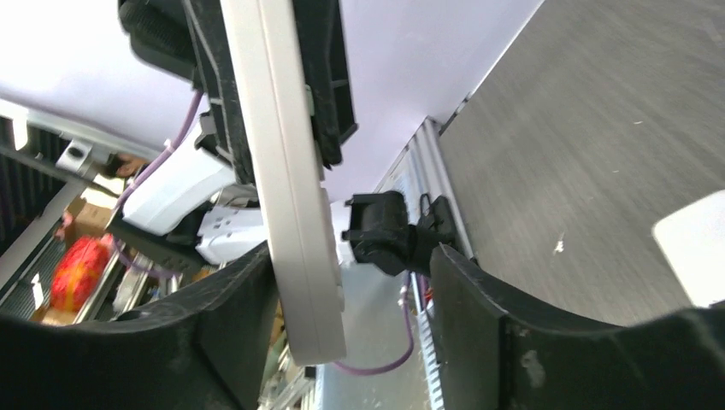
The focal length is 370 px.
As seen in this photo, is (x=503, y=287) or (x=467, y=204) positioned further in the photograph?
(x=467, y=204)

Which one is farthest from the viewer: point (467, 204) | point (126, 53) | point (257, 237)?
point (126, 53)

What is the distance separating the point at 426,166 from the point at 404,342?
29.6cm

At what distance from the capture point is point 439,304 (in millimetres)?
133

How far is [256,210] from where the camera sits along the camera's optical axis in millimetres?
450

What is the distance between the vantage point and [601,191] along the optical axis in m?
0.331

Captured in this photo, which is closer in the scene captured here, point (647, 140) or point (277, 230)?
point (277, 230)

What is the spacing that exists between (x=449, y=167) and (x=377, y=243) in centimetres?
21.9

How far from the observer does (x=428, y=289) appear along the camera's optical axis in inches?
20.35

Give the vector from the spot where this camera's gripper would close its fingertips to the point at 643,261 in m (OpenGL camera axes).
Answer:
(0.216, -0.026, -0.130)

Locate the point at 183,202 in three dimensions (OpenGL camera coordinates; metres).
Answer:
(-0.193, 0.005, -0.392)

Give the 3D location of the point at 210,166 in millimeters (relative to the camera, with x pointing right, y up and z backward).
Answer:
(-143, 37, -342)

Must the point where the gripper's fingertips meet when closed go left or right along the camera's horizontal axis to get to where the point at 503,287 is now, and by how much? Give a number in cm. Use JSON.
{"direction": "right", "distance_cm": 3.9}

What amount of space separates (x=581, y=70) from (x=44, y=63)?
31.71 inches

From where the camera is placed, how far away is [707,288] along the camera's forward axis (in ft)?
0.739

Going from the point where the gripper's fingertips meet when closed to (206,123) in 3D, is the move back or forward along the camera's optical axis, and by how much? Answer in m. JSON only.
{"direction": "forward", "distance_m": 0.154}

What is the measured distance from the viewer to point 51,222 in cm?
371.3

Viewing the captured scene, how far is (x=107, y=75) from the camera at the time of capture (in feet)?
2.070

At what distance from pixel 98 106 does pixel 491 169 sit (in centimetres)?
69.0

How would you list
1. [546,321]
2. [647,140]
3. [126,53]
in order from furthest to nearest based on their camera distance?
[126,53] > [647,140] > [546,321]

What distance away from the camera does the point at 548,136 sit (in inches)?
16.19

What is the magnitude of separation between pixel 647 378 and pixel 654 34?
1.344 feet

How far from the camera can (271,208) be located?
11.2 centimetres

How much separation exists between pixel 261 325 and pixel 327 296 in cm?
2.3

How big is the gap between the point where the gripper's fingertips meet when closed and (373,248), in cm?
28.0

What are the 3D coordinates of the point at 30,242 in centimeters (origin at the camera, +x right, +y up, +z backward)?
(-328.5, -35.2, -359.3)
